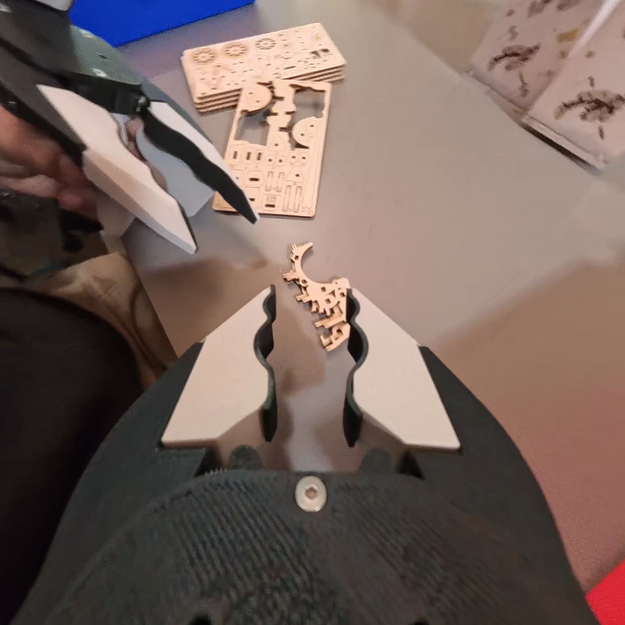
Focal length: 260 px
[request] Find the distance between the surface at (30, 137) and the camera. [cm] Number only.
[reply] 14.4
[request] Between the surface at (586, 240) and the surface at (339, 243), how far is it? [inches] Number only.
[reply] 7.9
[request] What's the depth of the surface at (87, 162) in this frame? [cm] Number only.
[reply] 12.9
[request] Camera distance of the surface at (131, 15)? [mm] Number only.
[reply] 311
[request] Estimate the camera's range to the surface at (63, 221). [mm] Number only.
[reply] 1031
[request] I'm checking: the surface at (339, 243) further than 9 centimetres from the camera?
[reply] Yes.
